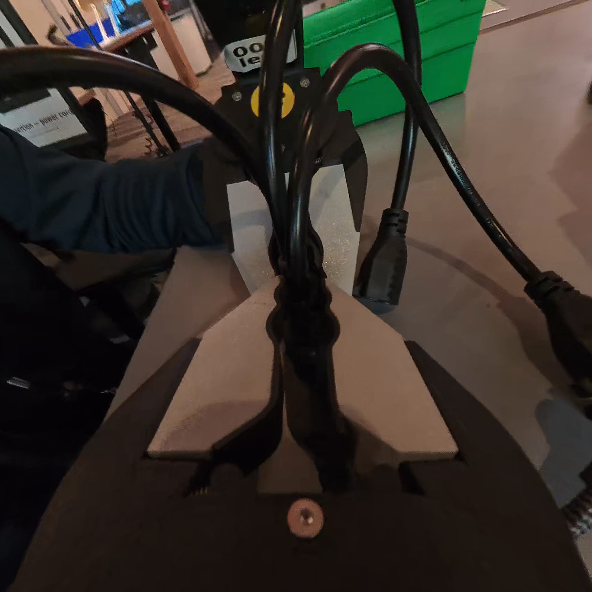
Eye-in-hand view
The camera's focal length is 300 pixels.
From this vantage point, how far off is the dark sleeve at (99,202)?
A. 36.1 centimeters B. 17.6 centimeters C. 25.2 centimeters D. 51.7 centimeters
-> A. 36.1 centimeters
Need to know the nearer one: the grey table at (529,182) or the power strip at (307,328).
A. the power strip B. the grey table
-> A. the power strip
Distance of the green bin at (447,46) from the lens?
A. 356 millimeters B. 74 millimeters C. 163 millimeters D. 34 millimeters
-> A. 356 millimeters
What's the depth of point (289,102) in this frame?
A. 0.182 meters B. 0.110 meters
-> A. 0.182 meters
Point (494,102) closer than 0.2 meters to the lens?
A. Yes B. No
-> B. No
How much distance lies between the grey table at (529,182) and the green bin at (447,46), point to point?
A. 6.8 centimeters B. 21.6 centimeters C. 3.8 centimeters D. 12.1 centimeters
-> B. 21.6 centimeters
